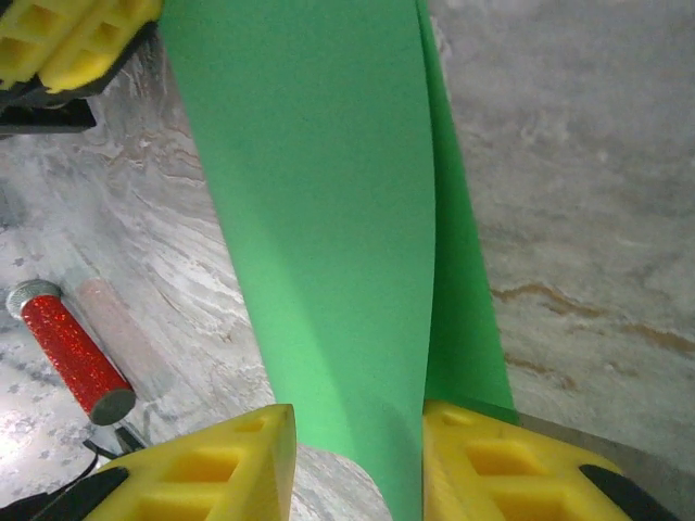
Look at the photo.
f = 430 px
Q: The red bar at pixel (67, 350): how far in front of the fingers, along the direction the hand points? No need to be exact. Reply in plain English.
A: 263 mm ahead.
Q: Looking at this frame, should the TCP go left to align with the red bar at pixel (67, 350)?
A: yes
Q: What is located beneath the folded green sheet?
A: The folded green sheet is on a grey marbled surface.
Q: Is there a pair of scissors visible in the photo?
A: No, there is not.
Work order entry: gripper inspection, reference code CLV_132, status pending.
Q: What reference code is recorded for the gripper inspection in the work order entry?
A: The recorded reference code is CLV_132.
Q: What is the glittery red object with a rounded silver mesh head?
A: Microphone
